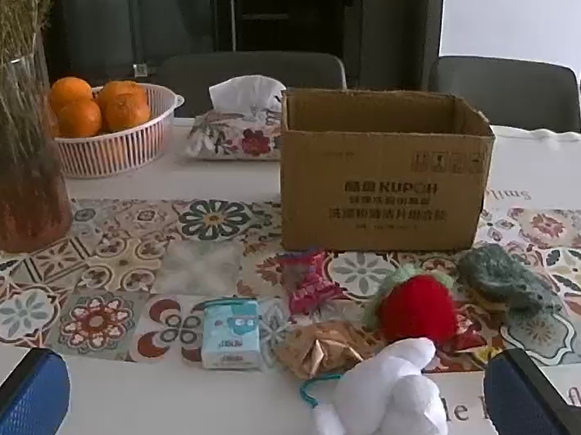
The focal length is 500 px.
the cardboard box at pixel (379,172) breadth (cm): 23.1
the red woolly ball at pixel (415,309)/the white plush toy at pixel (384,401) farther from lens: red woolly ball
